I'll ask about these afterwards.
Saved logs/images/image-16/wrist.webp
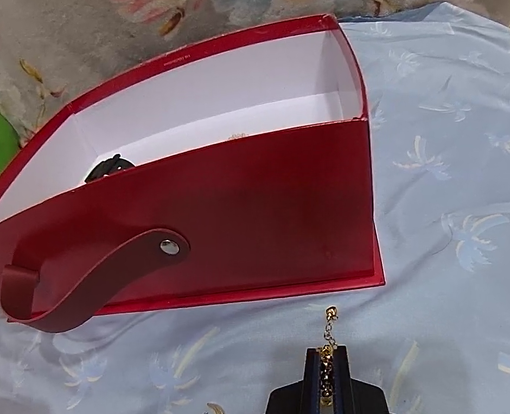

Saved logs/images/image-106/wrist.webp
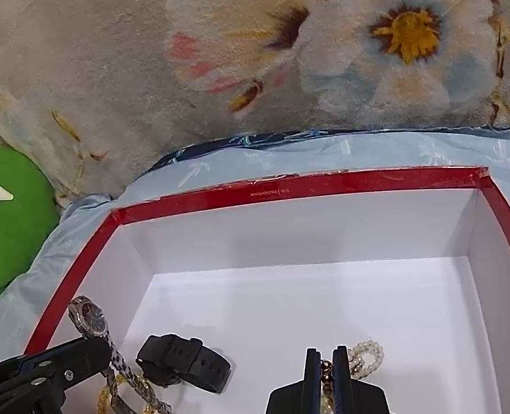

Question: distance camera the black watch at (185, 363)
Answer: around 21.2 centimetres

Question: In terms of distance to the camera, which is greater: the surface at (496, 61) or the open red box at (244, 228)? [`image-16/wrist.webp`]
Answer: the surface at (496, 61)

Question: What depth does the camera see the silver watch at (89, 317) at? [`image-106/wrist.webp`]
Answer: around 17.3 centimetres

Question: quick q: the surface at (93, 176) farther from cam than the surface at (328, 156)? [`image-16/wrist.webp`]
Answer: yep

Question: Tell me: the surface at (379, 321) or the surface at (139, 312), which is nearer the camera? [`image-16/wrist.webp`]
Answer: the surface at (379, 321)

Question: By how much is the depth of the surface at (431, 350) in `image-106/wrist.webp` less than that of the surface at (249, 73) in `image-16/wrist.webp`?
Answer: 14.8 centimetres

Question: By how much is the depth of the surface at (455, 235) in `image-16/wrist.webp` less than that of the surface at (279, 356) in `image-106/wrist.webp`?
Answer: 6.3 centimetres

